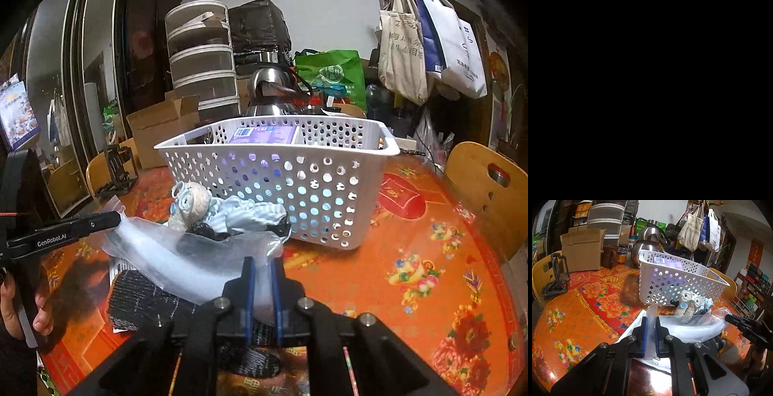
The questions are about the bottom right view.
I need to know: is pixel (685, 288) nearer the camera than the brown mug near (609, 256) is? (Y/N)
Y.
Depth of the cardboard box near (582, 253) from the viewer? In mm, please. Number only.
295
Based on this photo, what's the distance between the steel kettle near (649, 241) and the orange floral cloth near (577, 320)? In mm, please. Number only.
435
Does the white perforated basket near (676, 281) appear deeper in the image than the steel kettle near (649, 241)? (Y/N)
N.
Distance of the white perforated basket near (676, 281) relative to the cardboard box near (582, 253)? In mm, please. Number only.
405
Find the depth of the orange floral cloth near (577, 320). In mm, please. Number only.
160
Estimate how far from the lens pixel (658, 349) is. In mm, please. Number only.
68
